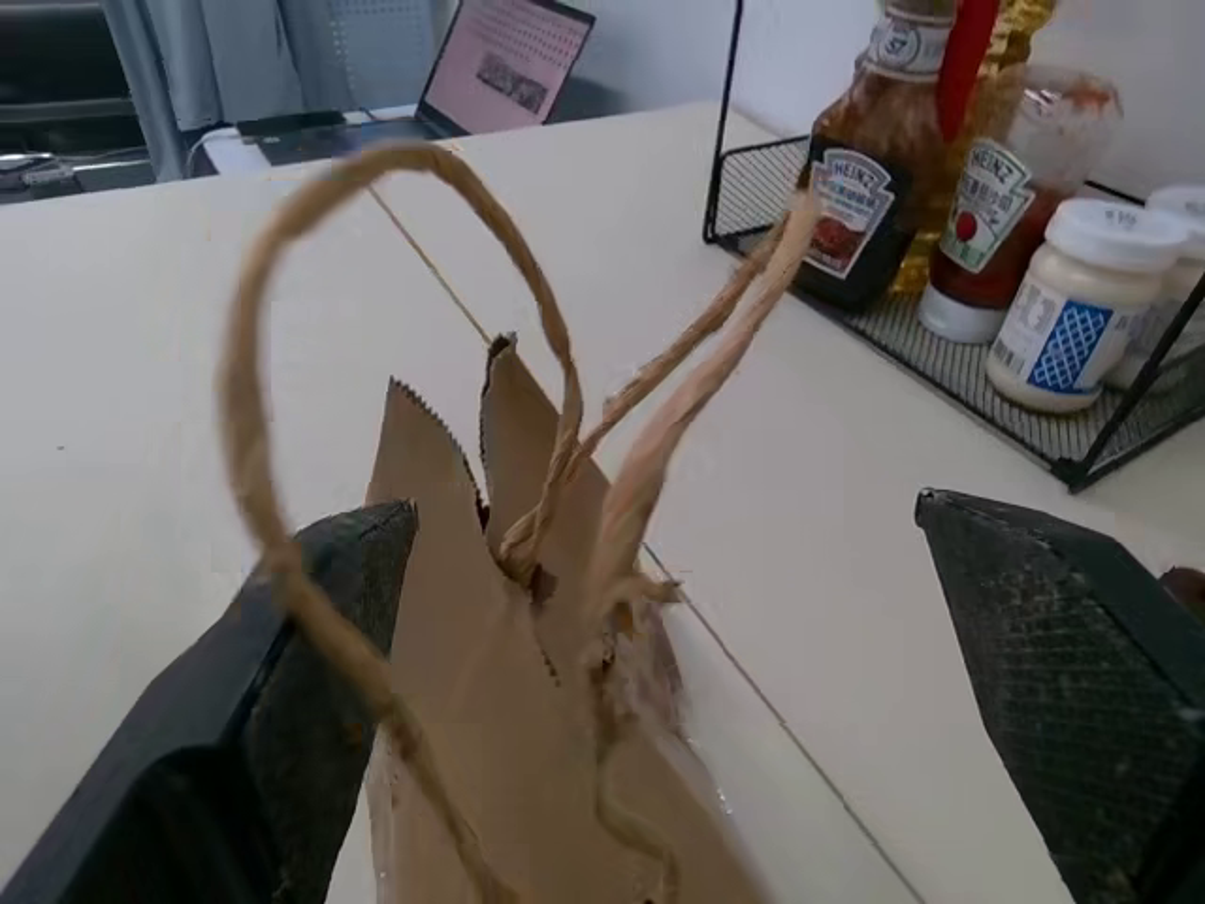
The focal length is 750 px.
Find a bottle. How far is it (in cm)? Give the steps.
Pixel: (876, 142)
Edge pixels: (811, 133), (937, 164)
Apparent size = √((937 − 811)² + (164 − 133)²) = 130 px
Physical size ≈ 7.3 cm
Depth = focal length × physical size ÷ apparent size = 750 × 7.3 ÷ 130 = 42.1 cm
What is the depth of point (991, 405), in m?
0.403
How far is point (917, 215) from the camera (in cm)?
42.8
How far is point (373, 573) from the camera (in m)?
0.086
